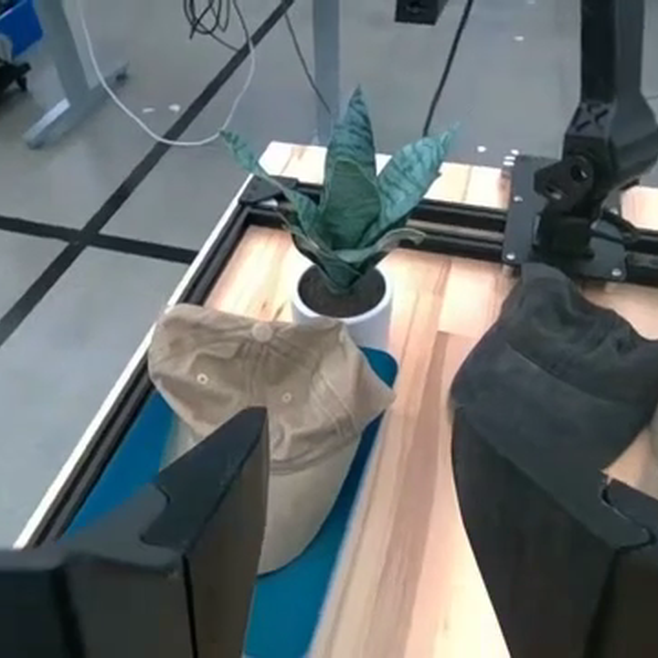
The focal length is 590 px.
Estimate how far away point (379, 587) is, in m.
0.442
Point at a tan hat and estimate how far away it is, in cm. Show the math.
Pixel: (229, 362)
Edge pixels: (193, 306), (337, 495)
Size in the image = √((337 − 193)² + (495 − 306)²) = 238 px
Actual size ≈ 18.1 cm
Distance = focal length × actual size ÷ size in the image = 590 × 18.1 ÷ 238 = 44.9 cm
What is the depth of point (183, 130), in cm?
274.1
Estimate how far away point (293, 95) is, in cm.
292.4
